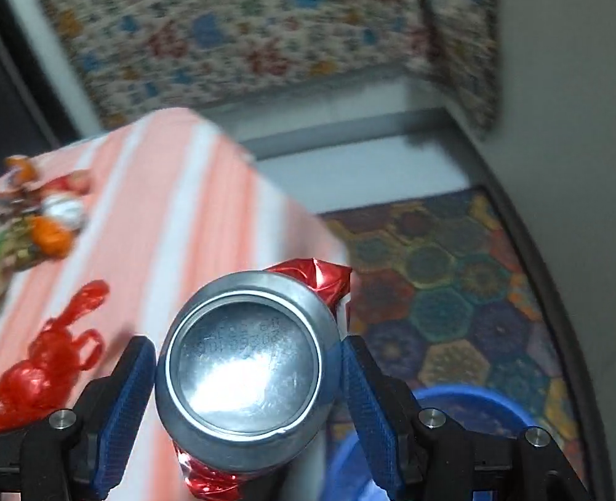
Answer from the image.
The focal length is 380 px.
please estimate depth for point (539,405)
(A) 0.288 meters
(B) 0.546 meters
(B) 0.546 meters
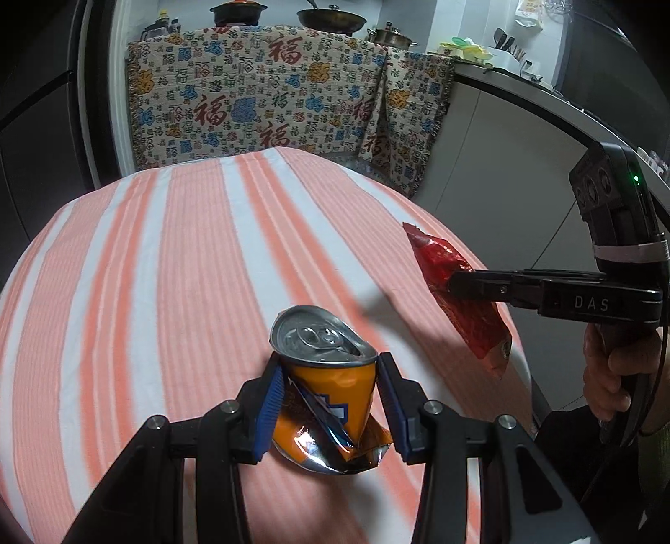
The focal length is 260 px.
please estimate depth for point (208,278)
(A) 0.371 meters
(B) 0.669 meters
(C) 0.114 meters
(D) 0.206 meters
(D) 0.206 meters
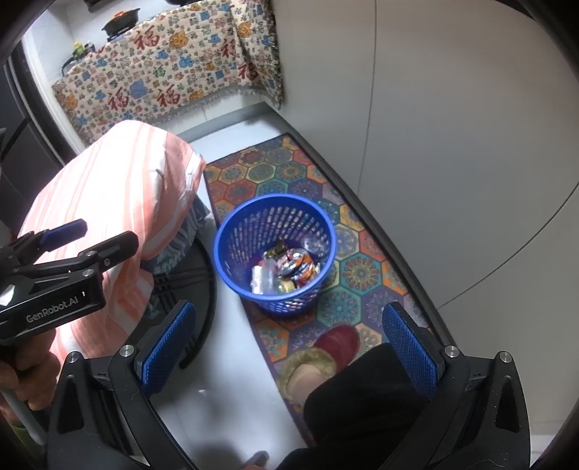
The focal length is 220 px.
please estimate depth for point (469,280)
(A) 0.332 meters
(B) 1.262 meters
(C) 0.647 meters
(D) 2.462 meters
(A) 0.332 meters
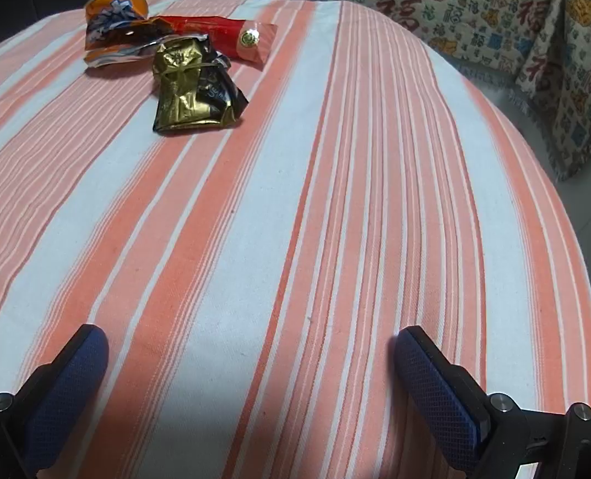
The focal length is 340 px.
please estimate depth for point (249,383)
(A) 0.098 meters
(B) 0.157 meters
(A) 0.098 meters
